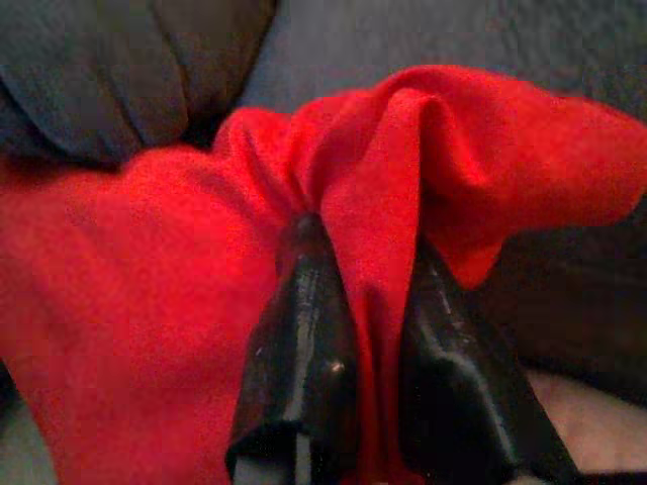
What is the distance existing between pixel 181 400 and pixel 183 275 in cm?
3.1

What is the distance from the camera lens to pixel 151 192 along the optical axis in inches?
4.92

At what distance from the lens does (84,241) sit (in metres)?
0.126

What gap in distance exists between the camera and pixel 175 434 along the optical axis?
9.3 cm

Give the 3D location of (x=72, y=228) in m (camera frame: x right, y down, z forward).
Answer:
(-0.082, -0.002, 0.132)

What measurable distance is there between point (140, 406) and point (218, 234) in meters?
0.046

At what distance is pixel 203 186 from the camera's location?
12.1cm

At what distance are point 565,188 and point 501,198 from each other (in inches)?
0.41

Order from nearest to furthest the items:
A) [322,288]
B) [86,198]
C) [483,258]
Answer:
1. [322,288]
2. [483,258]
3. [86,198]

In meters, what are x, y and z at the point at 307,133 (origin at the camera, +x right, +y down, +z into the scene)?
(-0.004, -0.028, 0.113)

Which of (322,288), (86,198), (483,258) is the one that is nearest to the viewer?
(322,288)

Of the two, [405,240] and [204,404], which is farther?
[204,404]

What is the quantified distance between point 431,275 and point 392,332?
0.011 metres

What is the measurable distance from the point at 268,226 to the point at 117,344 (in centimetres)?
4.9

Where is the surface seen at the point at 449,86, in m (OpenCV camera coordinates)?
(0.023, -0.027, 0.074)

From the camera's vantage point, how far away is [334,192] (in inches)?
3.09

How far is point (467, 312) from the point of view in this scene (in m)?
0.060

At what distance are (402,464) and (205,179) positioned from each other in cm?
9.1

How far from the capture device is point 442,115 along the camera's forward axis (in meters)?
0.069

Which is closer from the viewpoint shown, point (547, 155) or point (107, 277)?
point (547, 155)

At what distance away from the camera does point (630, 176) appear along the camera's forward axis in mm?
67

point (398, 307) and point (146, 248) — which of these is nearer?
point (398, 307)

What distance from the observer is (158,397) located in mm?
97
